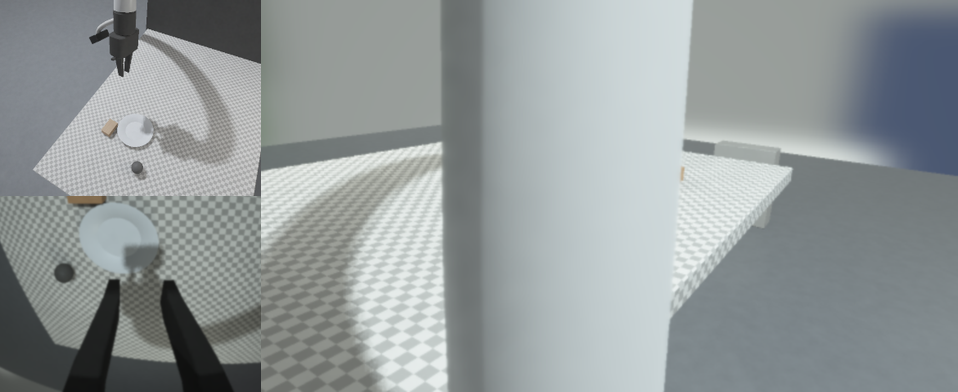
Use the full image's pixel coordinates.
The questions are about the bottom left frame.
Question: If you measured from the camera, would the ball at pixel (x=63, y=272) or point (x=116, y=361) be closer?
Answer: ball at pixel (x=63, y=272)

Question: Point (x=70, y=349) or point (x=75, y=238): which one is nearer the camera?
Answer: point (x=75, y=238)

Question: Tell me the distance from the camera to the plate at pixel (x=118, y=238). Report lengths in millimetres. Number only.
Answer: 355

